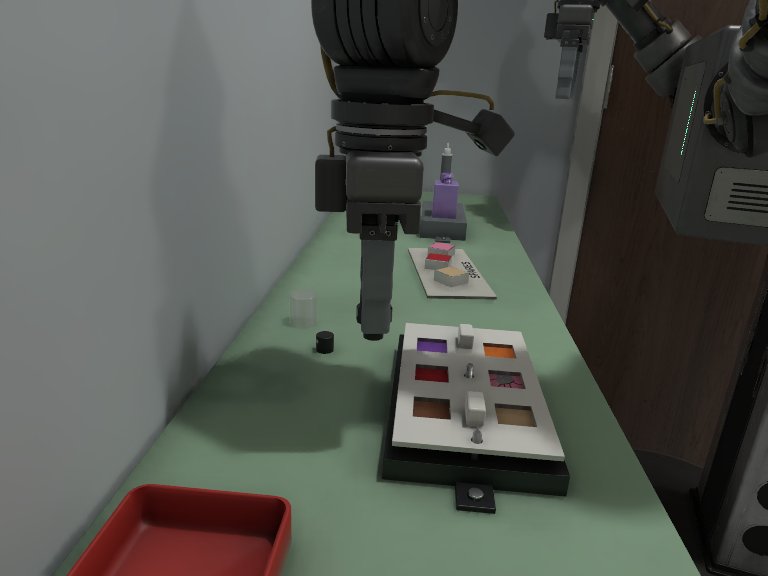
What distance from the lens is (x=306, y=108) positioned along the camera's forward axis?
2.674 ft

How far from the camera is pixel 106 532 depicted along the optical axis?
0.279m

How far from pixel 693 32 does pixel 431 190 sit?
649mm

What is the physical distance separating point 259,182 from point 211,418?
287 millimetres

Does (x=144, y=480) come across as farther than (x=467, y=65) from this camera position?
No

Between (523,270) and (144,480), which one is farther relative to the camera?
(523,270)

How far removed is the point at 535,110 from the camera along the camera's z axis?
4.193 feet

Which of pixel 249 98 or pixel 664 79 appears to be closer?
pixel 249 98

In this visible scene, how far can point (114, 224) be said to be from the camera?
1.081 feet

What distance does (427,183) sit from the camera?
1.355 m

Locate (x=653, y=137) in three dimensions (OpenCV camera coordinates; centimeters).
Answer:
(61.4, -34.3, 127.9)

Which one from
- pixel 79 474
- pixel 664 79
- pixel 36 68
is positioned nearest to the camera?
pixel 36 68

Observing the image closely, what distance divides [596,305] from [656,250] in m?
0.193

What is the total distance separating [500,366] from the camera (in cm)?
45.6

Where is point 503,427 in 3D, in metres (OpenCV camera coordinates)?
(0.080, 0.093, 0.375)

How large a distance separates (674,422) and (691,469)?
28.4 cm

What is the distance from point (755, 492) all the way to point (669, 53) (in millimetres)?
788

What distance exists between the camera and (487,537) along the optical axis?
322 mm

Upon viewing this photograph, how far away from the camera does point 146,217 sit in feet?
1.205

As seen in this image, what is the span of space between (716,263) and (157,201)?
4.521 ft

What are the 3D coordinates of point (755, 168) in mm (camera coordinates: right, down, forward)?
(480, -154, 725)

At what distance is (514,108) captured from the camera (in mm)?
1280

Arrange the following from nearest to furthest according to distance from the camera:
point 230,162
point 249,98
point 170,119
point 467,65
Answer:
1. point 170,119
2. point 230,162
3. point 249,98
4. point 467,65
